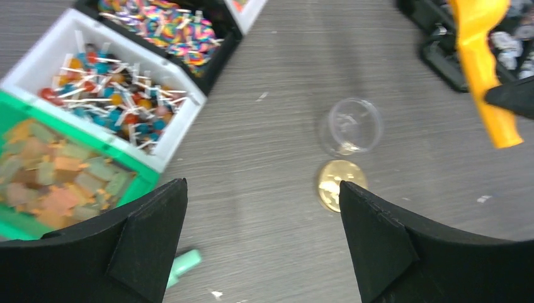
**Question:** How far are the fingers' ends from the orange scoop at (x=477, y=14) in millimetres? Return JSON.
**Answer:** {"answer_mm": 261}

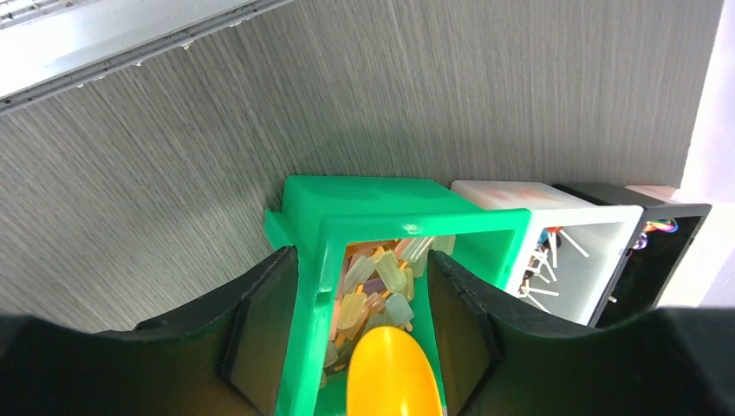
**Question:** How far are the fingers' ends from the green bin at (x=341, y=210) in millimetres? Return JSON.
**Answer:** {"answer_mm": 21}

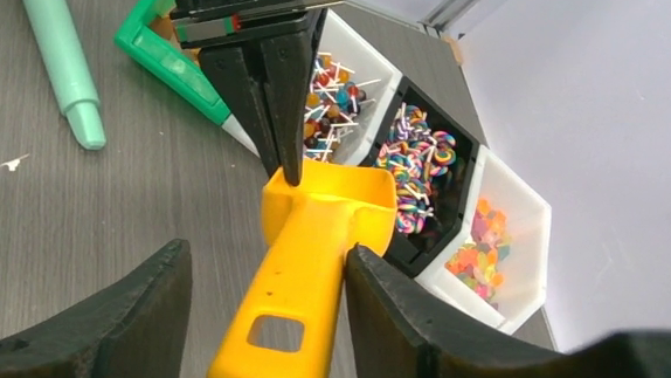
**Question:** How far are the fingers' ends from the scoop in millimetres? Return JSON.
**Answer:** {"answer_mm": 39}

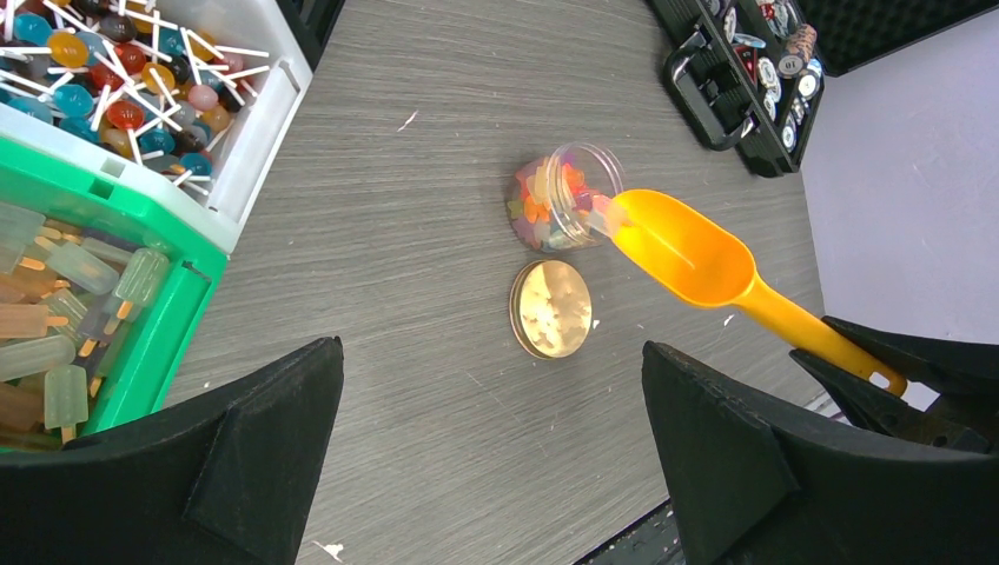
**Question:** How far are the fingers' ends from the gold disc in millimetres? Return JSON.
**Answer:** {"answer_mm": 278}

